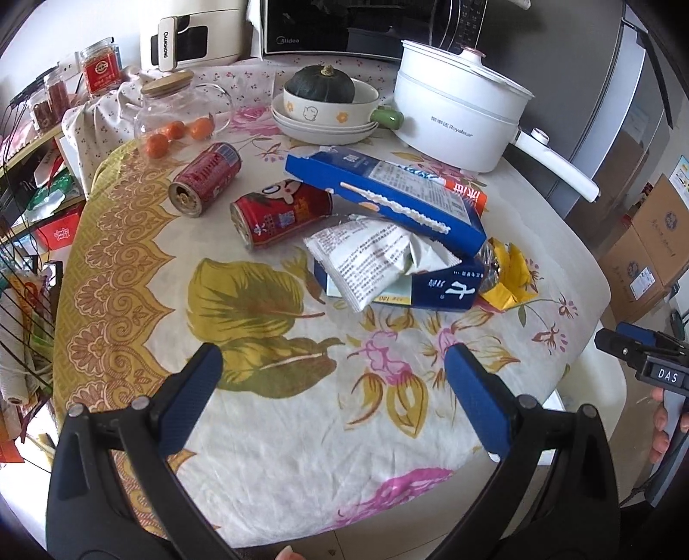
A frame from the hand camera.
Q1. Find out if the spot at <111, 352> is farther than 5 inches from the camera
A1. yes

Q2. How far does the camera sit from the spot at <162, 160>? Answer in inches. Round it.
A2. 13 inches

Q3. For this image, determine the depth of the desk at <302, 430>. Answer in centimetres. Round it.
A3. 16 centimetres

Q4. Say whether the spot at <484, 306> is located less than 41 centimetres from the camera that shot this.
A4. yes

